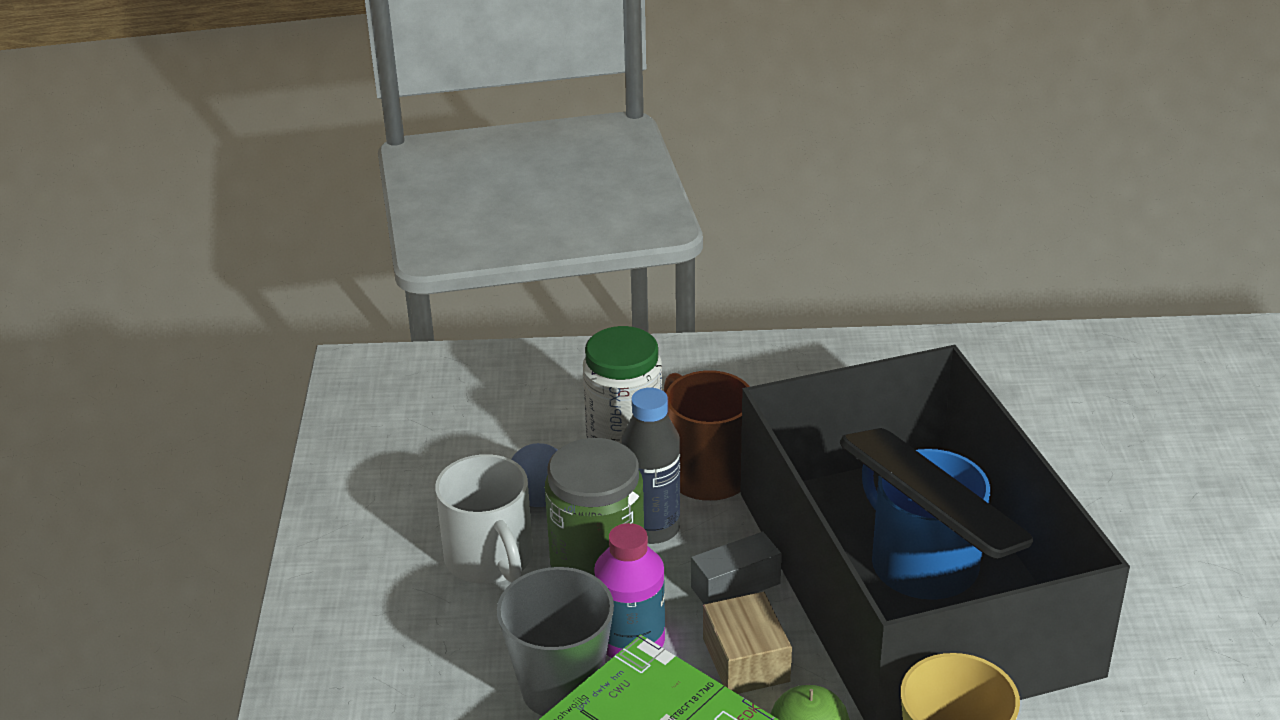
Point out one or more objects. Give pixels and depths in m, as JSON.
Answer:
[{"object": "block", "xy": [747, 643], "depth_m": 1.333}, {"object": "mug", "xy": [923, 542], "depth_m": 1.385}]

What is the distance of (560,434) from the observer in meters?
1.612

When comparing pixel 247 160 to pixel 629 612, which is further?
pixel 247 160

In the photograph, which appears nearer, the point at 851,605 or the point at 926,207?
the point at 851,605

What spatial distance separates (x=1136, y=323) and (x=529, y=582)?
2.454 ft

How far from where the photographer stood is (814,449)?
5.013ft

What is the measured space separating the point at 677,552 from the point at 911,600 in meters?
0.204

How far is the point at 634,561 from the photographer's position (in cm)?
132.8

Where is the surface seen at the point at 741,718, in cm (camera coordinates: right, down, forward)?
(7.4, 26.2, 124.9)

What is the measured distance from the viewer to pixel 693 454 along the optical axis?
1.504 meters

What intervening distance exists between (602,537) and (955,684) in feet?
1.019

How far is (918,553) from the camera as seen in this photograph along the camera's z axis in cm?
139.4

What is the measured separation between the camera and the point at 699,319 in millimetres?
3057

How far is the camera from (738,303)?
3.095 m

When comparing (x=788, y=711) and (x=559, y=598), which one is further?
(x=559, y=598)

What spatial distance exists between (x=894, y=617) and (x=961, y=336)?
415 mm

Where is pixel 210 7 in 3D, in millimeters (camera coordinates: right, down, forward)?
(-1016, -834, 4041)

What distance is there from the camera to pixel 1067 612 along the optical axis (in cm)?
128.9
